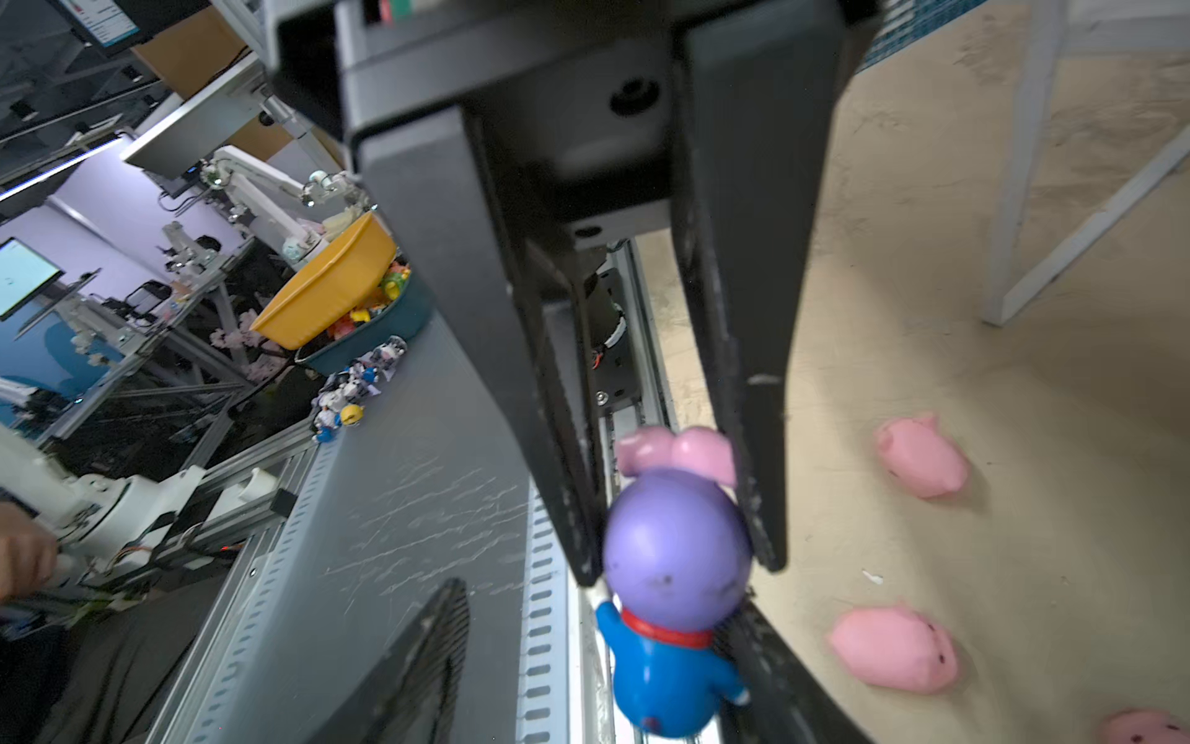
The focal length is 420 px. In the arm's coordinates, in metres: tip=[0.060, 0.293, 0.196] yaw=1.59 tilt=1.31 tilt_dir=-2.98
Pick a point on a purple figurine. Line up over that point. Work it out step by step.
Purple figurine: pixel (675, 540)
Where the gripper would land: (757, 729)
Offset right in the image ≈ 0.029 m (measured in the arm's xy plane; from this camera angle, the point appears left of the landing spot)
Offset up in the image ≈ -0.002 m
Image right, in the arm's axes = (cos(yaw), sin(yaw)) = (cos(1.59), sin(1.59)) = (-0.019, 1.000)
Image up, in the arm's axes = (-sin(yaw), cos(yaw)) = (-1.000, -0.019)
Move = offset right · image right + offset up · image up = 0.029 · (-0.019, 1.000) + (-0.002) · (-1.000, -0.019) = (0.001, 0.029) m
New position = tip + move = (0.060, 0.293) + (0.001, 0.029) = (0.061, 0.322) m
Length of the move = √(0.001² + 0.029²) = 0.029 m
Lined up to begin with (within 0.02 m)? 0.029 ≥ 0.02, so no
